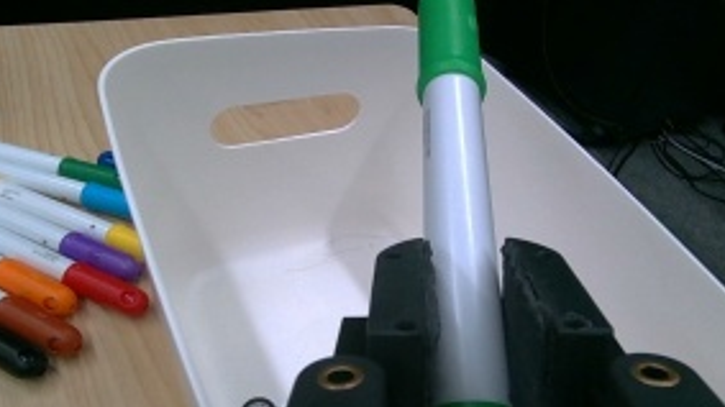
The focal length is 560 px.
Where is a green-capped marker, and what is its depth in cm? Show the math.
Pixel: (459, 231)
Opposite edges: (424, 227), (493, 223)
Span in the image = √((493 - 424)² + (227 - 223)²) = 69 px
Physical span ≈ 1.4 cm
Distance from the camera = focal length × physical span / span in the image = 560 × 1.4 / 69 = 11.4 cm
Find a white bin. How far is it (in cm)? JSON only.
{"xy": [160, 170], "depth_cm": 26.9}
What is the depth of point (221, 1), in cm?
115.2
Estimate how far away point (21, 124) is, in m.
0.393
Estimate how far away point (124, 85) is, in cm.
22.5
